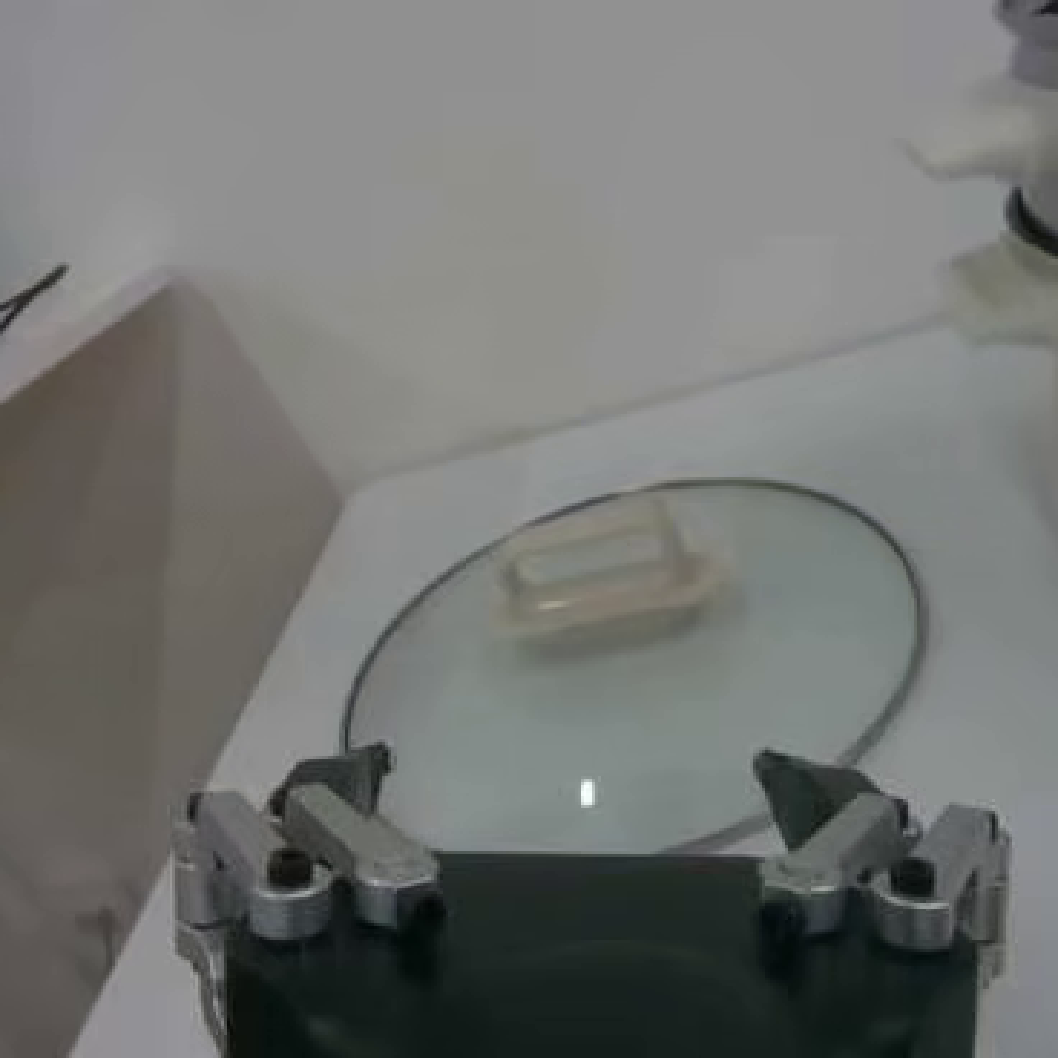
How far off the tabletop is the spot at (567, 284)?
Relative to the tabletop, the height of the spot at (567, 284) is 96 millimeters.
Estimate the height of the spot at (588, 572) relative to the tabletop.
Measured up from the tabletop, the spot at (588, 572) is at 45 millimeters.
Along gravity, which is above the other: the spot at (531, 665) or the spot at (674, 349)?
Of the spot at (531, 665) and the spot at (674, 349), the spot at (674, 349) is higher.
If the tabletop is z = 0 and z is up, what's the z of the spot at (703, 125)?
Relative to the tabletop, the height of the spot at (703, 125) is 166 millimeters.
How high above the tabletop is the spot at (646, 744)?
The spot at (646, 744) is 0 millimeters above the tabletop.
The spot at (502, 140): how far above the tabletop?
The spot at (502, 140) is 197 millimeters above the tabletop.
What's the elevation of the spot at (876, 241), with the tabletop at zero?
Measured up from the tabletop, the spot at (876, 241) is at 64 millimeters.
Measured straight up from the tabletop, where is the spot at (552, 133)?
Measured up from the tabletop, the spot at (552, 133) is at 191 millimeters.
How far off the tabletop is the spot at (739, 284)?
Relative to the tabletop, the height of the spot at (739, 284) is 62 millimeters.
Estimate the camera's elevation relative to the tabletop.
The lens's height over the tabletop is 283 millimeters.
